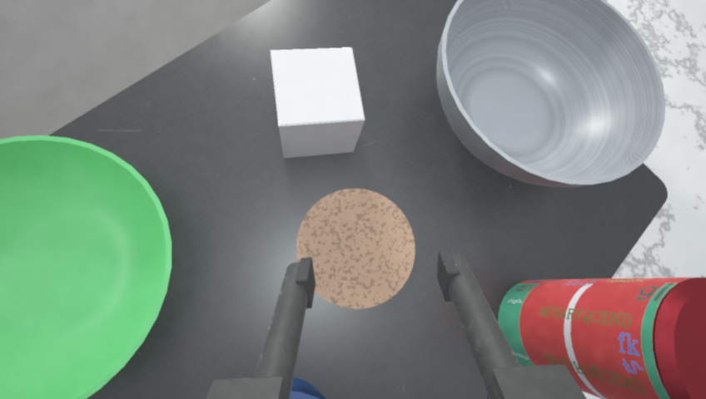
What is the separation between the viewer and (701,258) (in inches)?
11.35

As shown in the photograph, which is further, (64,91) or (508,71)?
(64,91)

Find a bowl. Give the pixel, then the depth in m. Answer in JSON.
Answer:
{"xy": [550, 89], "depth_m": 0.298}

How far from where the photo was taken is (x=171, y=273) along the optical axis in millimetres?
223

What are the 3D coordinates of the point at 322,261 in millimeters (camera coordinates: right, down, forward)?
(-22, 45, 235)

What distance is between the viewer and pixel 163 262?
19.8cm

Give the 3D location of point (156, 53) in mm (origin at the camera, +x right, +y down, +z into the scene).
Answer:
(-385, -287, 644)

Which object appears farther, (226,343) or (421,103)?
(421,103)

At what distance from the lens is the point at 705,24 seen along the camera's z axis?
1.197 ft

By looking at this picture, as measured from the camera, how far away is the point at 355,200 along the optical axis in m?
0.250

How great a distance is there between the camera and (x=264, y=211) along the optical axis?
24.2 centimetres

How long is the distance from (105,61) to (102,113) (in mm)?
430

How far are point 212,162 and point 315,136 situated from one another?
83 mm

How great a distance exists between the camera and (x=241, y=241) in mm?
234

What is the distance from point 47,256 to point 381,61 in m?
0.284

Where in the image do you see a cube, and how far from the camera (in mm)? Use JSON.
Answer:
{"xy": [317, 100], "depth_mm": 210}

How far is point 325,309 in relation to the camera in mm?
231

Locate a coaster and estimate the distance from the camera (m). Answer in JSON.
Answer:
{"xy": [357, 248], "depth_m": 0.241}

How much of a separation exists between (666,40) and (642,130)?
0.199m

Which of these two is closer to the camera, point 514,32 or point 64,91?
point 514,32

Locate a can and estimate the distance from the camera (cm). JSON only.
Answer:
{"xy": [614, 333], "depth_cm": 15.2}
